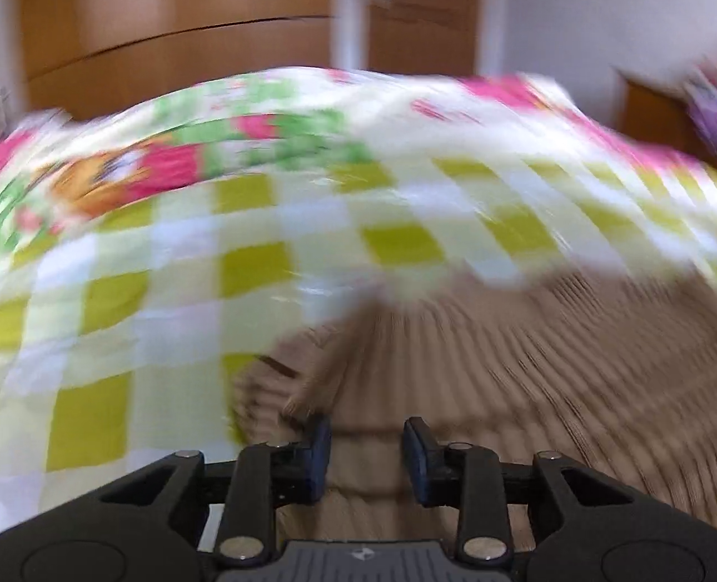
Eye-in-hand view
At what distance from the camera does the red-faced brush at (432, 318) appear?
red-faced brush not visible
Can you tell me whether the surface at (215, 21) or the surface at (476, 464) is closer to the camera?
the surface at (476, 464)
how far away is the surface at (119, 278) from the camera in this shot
around 281 millimetres
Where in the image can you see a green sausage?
green sausage not visible
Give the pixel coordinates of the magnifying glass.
not in frame
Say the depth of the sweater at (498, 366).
around 215 millimetres
